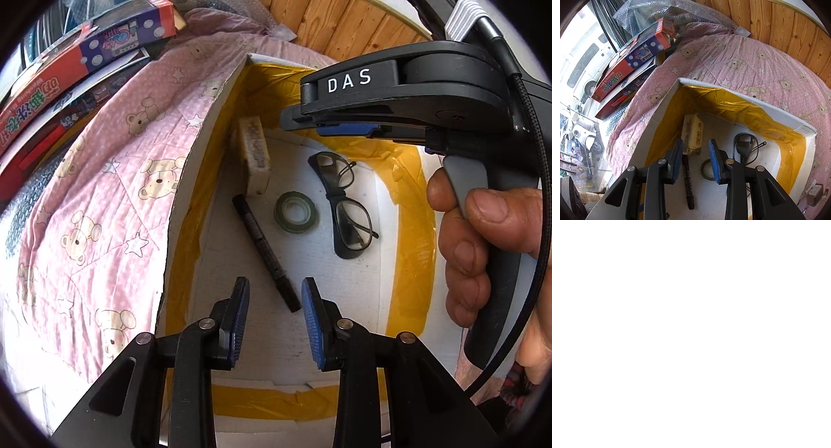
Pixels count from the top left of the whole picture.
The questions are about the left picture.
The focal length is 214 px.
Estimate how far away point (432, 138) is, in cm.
7.6
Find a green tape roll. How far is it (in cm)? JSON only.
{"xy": [295, 213], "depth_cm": 23.6}
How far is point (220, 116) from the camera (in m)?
0.149
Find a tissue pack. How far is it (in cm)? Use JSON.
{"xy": [254, 154], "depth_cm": 18.6}
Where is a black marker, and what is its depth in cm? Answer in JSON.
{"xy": [264, 254], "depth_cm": 21.3}
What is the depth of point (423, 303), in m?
0.164
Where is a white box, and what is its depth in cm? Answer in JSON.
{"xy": [193, 165], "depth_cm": 12.1}
